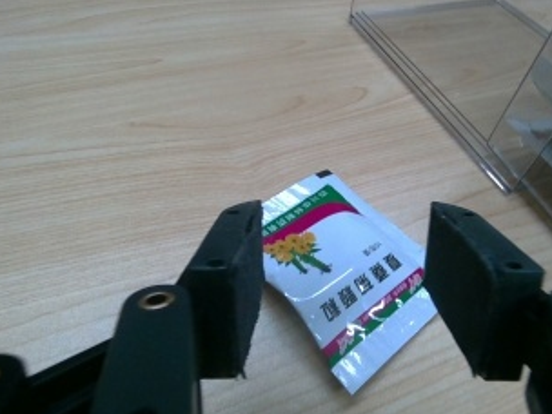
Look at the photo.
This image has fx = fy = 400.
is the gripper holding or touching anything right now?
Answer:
no, its fingers are open and it doesn't seem to be holding anything.
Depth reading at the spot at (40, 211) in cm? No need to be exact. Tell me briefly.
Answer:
18cm or so.
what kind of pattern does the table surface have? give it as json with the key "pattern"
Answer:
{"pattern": "wood grain"}
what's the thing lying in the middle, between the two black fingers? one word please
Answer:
sachet
